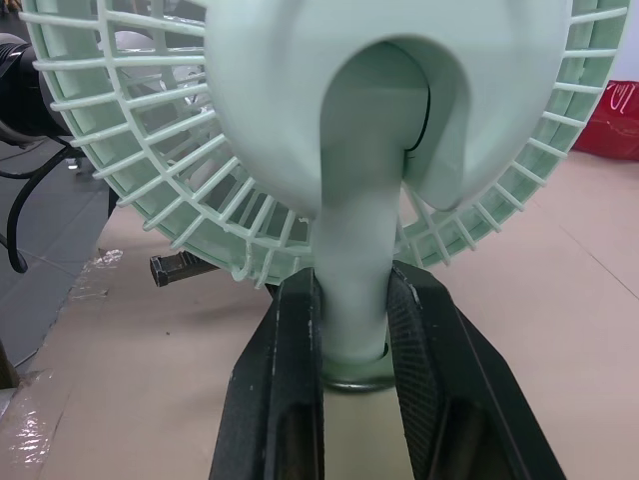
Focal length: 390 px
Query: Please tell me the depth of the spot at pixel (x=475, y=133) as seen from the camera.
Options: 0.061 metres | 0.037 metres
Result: 0.061 metres
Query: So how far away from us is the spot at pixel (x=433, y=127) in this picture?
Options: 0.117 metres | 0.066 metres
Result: 0.066 metres
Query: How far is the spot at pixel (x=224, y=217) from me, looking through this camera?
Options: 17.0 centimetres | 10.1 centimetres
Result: 10.1 centimetres
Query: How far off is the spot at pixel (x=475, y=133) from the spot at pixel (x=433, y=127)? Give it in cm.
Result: 0.7 centimetres.
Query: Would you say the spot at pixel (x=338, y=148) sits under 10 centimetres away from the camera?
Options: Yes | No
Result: Yes
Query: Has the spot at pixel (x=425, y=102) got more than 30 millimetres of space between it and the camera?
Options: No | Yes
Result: Yes
